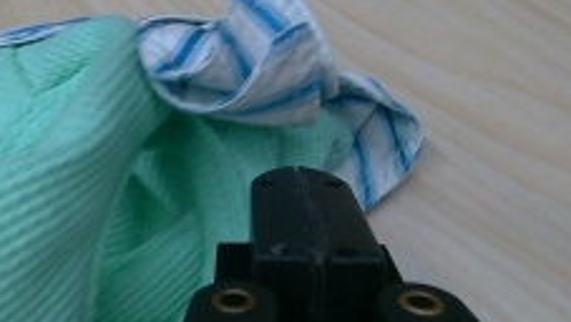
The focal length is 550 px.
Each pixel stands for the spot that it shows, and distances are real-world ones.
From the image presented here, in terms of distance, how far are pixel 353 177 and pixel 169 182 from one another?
59 mm

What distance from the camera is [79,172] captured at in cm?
9.1

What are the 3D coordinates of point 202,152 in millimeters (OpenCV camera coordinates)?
(-20, -2, 127)

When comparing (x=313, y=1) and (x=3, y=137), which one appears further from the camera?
(x=313, y=1)

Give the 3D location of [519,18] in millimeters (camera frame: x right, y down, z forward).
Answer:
(82, -50, 202)

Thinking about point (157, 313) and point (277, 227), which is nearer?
point (277, 227)

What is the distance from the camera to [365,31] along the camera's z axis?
196 millimetres

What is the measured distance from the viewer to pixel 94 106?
103 mm

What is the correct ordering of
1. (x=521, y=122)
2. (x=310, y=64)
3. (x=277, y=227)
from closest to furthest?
(x=277, y=227) → (x=310, y=64) → (x=521, y=122)

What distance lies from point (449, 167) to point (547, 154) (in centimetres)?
3.1

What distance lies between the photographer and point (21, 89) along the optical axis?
0.450ft

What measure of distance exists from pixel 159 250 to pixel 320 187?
5.0 cm

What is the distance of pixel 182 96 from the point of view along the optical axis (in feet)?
0.41

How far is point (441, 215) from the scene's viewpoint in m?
0.16

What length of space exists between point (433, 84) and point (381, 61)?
19mm

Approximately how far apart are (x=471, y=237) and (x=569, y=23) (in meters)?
0.09

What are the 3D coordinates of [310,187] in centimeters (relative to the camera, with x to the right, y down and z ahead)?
(0.4, 0.5, 10.0)

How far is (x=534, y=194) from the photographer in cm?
16.8

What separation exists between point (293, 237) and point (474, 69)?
0.13m

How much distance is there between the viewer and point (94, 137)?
10.1cm

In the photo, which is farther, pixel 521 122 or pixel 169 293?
pixel 521 122

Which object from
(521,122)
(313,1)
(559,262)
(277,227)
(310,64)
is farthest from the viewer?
(313,1)

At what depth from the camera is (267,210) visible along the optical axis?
0.295 ft
